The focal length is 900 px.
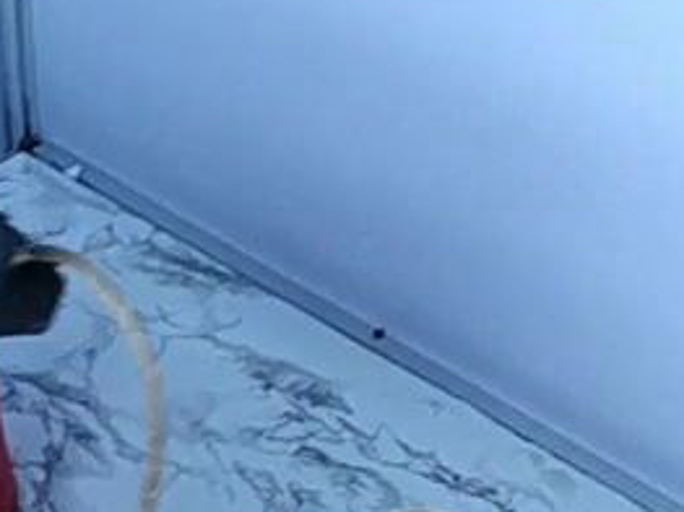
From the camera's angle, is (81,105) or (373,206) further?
(81,105)

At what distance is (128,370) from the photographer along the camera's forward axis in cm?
66.1

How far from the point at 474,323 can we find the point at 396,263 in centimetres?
7.8

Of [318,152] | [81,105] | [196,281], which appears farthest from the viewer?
[81,105]

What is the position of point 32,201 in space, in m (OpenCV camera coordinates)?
(-0.287, -0.052, 0.801)

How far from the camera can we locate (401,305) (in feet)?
2.398

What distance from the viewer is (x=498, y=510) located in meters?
0.615

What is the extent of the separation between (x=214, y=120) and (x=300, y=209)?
105 mm

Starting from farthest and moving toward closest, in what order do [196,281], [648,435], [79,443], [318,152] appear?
[196,281] → [318,152] → [648,435] → [79,443]

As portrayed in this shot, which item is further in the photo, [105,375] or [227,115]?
[227,115]

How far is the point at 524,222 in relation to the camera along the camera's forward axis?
626mm

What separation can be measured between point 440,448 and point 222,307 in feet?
0.700

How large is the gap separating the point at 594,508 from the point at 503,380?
0.130 meters

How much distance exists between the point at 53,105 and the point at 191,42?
0.222 meters

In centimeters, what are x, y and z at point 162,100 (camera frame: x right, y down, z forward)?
(-15.6, -13.8, 77.2)

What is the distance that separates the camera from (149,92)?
77.8 centimetres

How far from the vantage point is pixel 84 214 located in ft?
2.608

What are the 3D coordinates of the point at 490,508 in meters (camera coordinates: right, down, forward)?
(0.107, 0.177, 0.616)

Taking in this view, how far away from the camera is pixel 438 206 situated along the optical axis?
0.662m

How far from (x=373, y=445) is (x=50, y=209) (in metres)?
0.376

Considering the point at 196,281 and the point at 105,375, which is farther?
the point at 196,281

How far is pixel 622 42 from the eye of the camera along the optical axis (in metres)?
0.521

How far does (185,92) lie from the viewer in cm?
75.2
